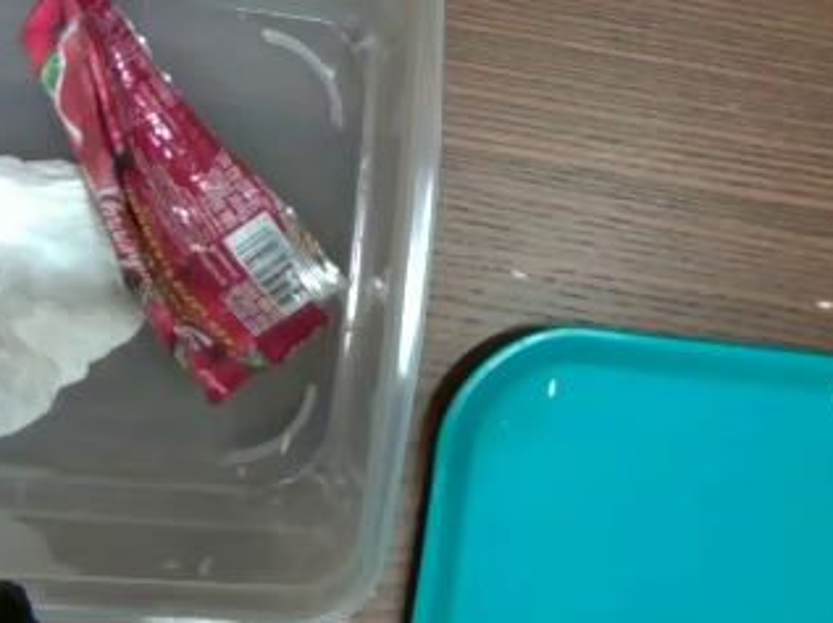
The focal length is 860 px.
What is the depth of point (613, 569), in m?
0.317
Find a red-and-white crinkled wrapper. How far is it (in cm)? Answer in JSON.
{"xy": [232, 277], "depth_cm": 27.9}
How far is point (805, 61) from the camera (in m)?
0.320
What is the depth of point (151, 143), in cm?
26.8
